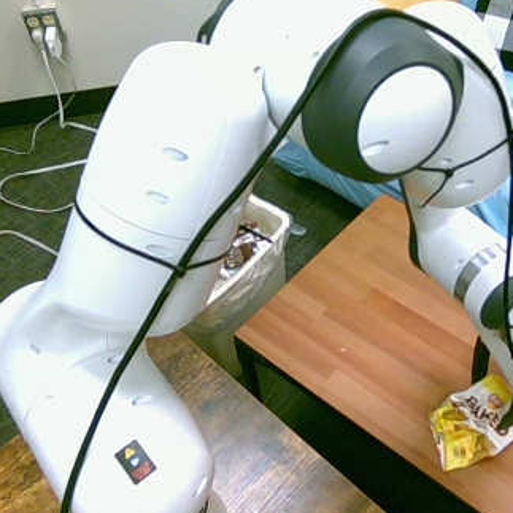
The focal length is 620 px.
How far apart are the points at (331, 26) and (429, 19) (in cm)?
11.4
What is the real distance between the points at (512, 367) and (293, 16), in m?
0.604
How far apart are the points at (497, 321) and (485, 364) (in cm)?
25.9
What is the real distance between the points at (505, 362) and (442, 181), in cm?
41.5
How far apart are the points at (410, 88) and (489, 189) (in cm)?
21.0
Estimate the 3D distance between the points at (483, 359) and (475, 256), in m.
0.277
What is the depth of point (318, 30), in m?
0.374
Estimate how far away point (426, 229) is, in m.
0.737
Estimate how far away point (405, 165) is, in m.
0.386
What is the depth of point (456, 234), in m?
0.733
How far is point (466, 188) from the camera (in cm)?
52.6
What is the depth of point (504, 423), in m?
0.871
